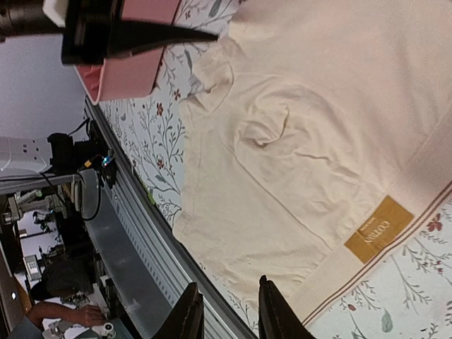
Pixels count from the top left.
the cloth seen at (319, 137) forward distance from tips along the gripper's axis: 101 millimeters.
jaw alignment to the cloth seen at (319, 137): 68 millimeters right and 35 millimeters up.
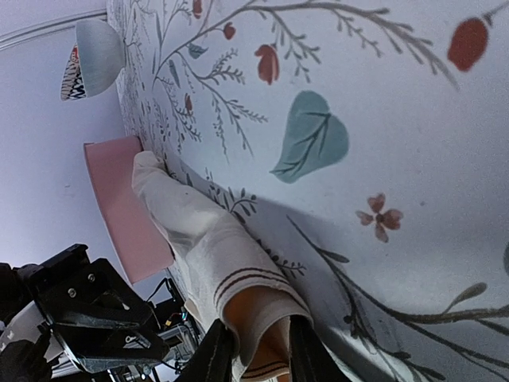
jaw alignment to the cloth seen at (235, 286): 8 millimeters left and 21 millimeters up.
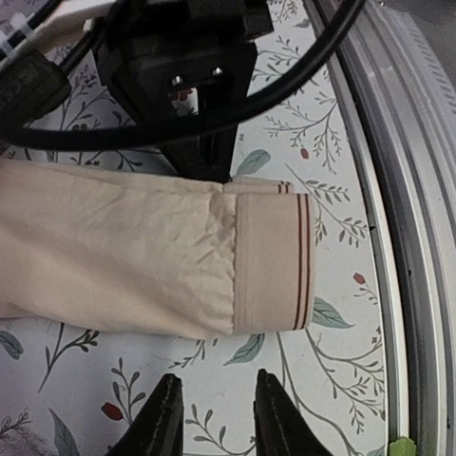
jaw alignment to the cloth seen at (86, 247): 66 millimeters left and 11 millimeters up.
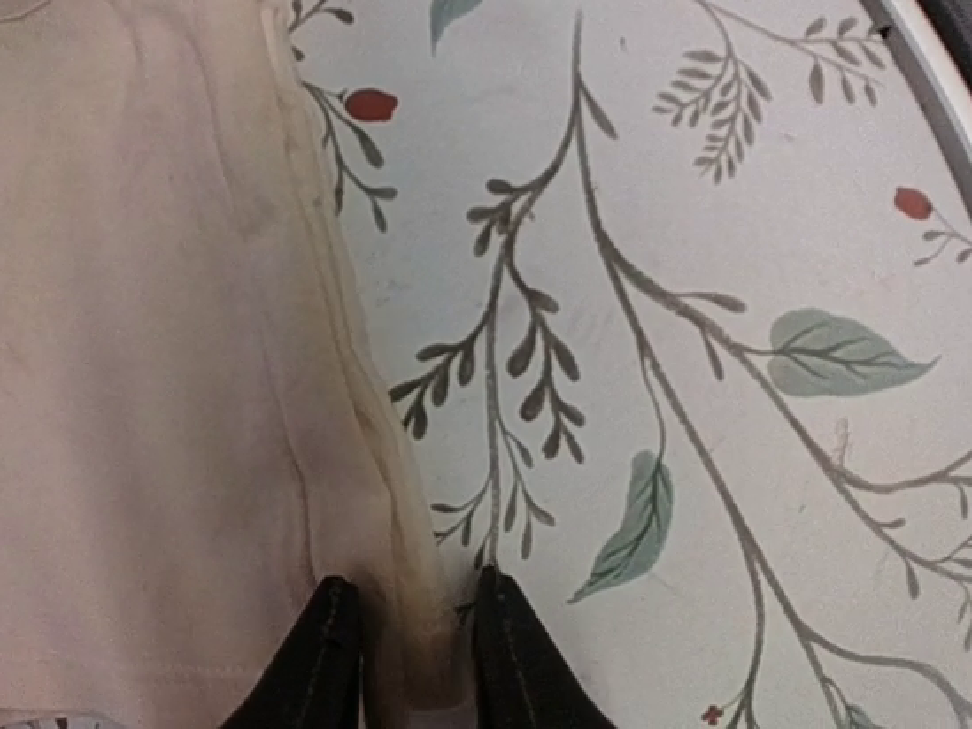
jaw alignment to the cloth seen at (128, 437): 59 millimeters left and 14 millimeters up.
